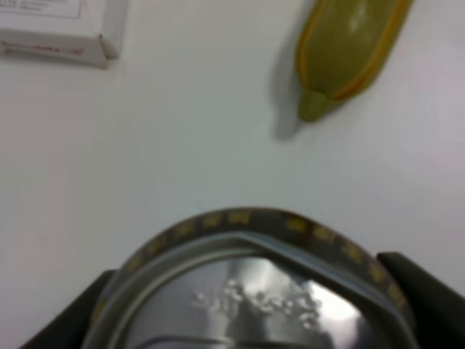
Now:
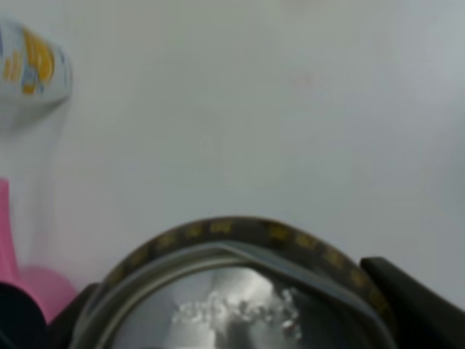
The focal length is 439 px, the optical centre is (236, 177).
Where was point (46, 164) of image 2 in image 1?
out of view
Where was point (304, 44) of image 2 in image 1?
[289, 189]
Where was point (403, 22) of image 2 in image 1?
[418, 156]
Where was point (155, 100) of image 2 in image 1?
[77, 280]
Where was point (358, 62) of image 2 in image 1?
[365, 212]
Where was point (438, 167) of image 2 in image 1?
out of view
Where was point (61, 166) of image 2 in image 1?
out of view
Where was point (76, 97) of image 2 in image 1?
out of view
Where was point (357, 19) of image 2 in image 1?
[356, 153]
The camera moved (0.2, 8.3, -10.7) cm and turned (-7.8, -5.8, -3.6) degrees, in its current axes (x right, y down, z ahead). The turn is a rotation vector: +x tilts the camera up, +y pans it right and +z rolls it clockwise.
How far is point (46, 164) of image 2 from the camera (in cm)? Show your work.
Same point in image 1: out of view, so can't triangulate
Depth by eye ≈ 37.3 cm
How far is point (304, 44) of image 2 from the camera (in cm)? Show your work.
Same point in image 1: (289, 189)
Lens distortion: small
Corrected for the turn = (289, 189) rotated by (7.8, 5.8, 3.6) degrees = (336, 134)
Shift in y = 134 - 44 = 90 px
Pixels from centre = 134 - 177 = -43 px
Depth = (focal length * move down - pixels from centre * move ahead) / shift = (439 * 8.3 - (-43) * (-10.7)) / 90 = (3643.7 - 460.1) / 90 = 3183.6 / 90 = 35.4 cm
